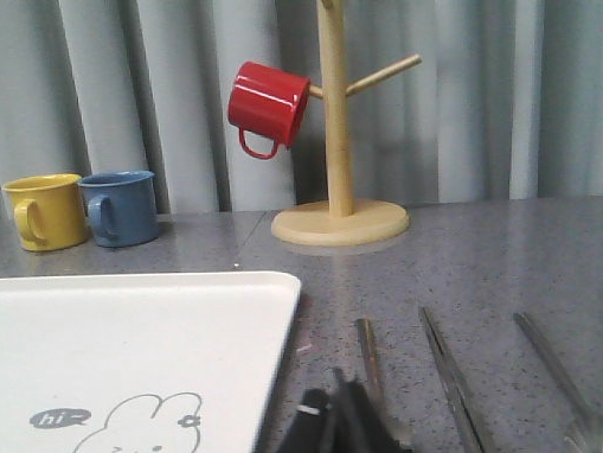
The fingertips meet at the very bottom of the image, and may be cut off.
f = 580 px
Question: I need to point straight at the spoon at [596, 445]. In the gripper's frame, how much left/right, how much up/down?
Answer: right by 11.9 cm, down by 9.6 cm

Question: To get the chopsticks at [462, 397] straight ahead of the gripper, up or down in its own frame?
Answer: down

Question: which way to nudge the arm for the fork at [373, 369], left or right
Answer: right

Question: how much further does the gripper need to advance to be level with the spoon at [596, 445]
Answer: roughly 12.5 cm

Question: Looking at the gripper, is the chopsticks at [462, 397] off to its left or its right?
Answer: right

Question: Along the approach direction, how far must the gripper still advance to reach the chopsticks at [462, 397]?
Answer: roughly 16.7 cm

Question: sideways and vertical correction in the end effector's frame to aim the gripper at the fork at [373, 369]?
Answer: right by 2.4 cm, down by 10.3 cm

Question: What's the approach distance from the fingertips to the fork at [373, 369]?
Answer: roughly 20.3 cm

